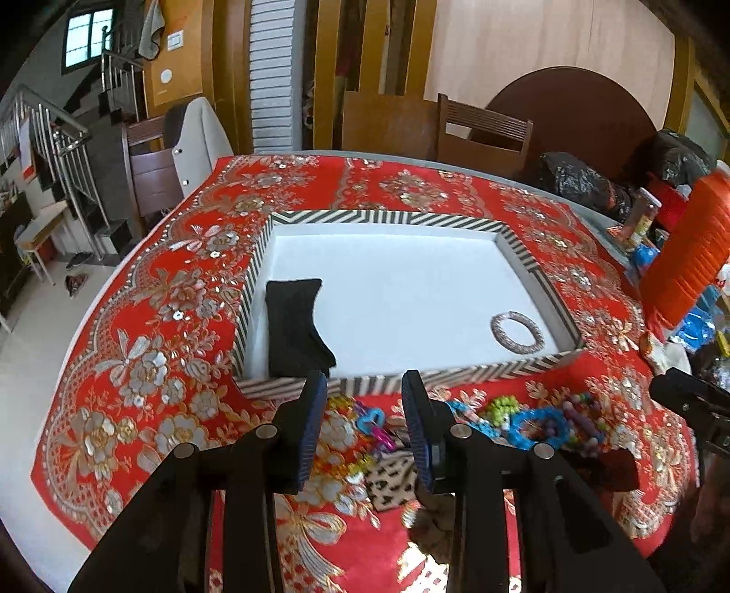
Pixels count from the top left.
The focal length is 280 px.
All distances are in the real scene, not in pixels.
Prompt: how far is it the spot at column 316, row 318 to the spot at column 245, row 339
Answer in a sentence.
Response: My estimate is 7.2cm.

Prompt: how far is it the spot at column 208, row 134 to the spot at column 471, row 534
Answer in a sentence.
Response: My estimate is 104.4cm.

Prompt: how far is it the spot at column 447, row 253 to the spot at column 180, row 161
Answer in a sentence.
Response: My estimate is 95.2cm.

